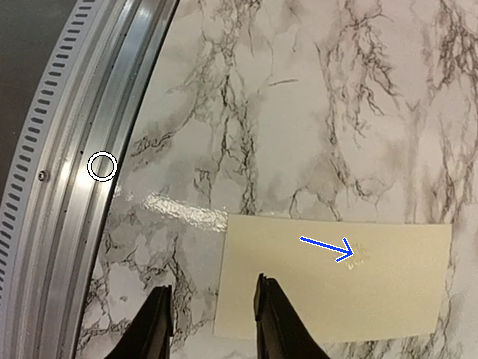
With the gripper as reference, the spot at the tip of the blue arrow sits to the right.
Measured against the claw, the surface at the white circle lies left.
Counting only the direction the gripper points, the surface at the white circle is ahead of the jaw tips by 17.2 centimeters.
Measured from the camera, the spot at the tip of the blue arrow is 22.5 centimeters away.
